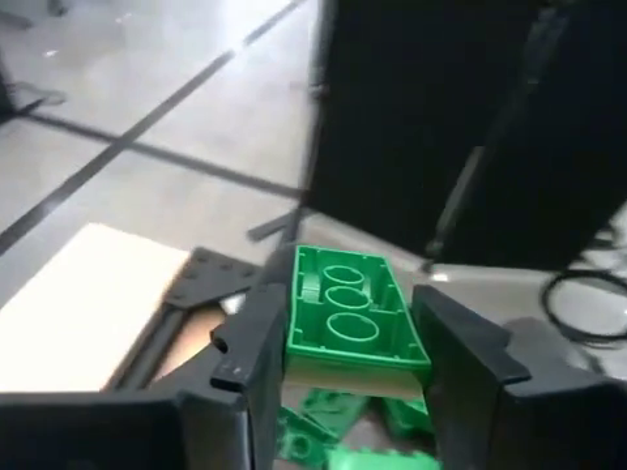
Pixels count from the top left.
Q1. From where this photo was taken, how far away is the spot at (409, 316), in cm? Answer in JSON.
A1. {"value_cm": 9.2}

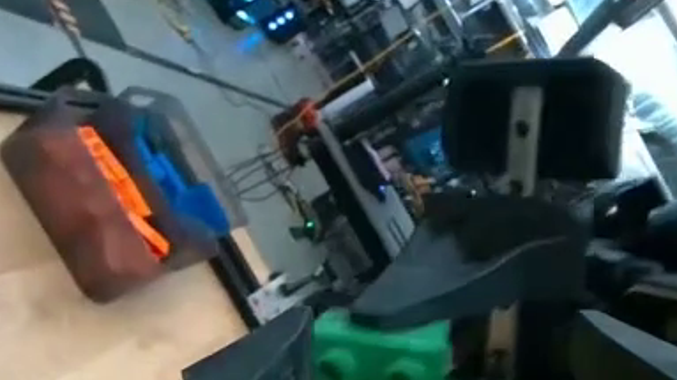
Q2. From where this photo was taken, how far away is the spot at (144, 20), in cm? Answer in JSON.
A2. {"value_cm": 354.2}

